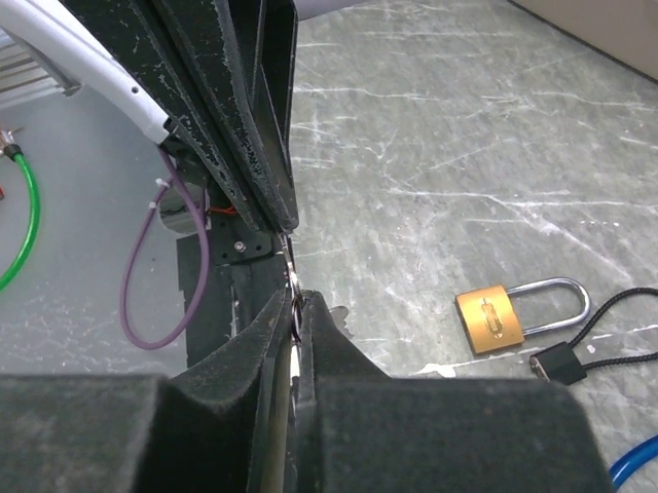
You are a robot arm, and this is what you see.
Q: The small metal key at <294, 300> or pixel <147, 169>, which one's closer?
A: The small metal key at <294, 300>.
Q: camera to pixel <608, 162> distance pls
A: 0.466m.
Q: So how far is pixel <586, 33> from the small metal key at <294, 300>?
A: 0.547m.
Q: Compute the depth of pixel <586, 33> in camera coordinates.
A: 0.511m.
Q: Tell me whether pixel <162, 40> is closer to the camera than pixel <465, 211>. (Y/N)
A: Y.
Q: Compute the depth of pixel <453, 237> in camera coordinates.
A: 0.466m.
